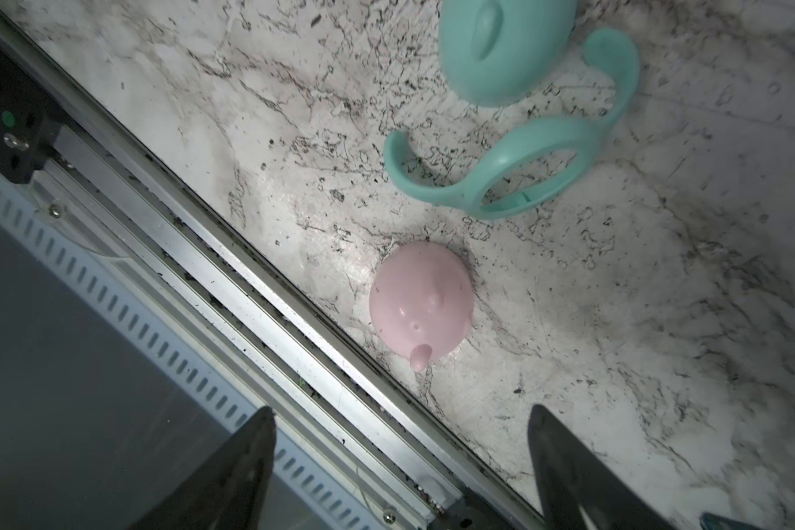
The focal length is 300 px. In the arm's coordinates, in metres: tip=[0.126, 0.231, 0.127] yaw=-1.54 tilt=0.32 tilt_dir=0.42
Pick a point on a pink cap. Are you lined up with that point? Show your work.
Pink cap: at (422, 304)
Spot straight below the gripper: (419, 335)
Error right in the picture ≈ 0.001 m
Error up in the picture ≈ 0.016 m
Picture right, in the arm's axes = (cos(yaw), sin(yaw)) = (cos(-1.54), sin(-1.54)) = (0.031, -1.000)
Picture up, in the arm's axes = (-sin(yaw), cos(yaw)) = (1.000, 0.031)
Move = error right · picture right + error up · picture up = 0.001 · (0.031, -1.000) + 0.016 · (1.000, 0.031) = (0.016, -0.001) m
Target = tip + move = (0.126, 0.231) + (0.016, -0.001) = (0.142, 0.230) m
Distance to move = √(0.016² + (-0.001)²) = 0.016 m
Lined up (within 0.02 m)? 0.016 < 0.02, so yes
